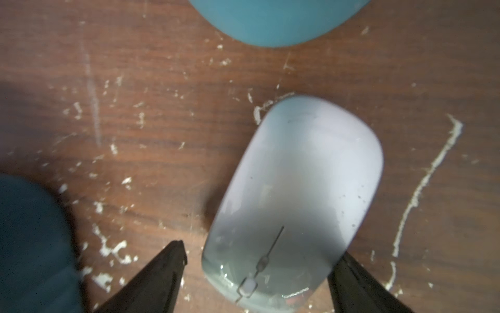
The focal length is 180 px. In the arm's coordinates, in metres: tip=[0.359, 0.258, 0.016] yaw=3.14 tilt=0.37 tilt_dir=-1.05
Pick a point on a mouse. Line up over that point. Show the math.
Mouse: pixel (268, 266)
Spot straight below the gripper: (251, 253)
Gap right in the picture ≈ 0.010 m
Gap up in the picture ≈ 0.004 m
Picture right, in the arm's axes = (cos(yaw), sin(yaw)) = (cos(3.14), sin(3.14)) = (-1.000, 0.002)
Picture up, in the arm's axes = (-sin(yaw), cos(yaw)) = (-0.002, -1.000)
Move = gap right × picture right + gap up × picture up = 0.010 × (-1.000, 0.002) + 0.004 × (-0.002, -1.000) = (-0.010, -0.004) m
Goal = tip + move = (0.359, 0.258) + (-0.010, -0.004) = (0.349, 0.254) m
Distance to move = √((-0.010)² + (-0.004)²) = 0.011 m
Lined up to begin with (within 0.02 m)? 0.011 < 0.02, so yes
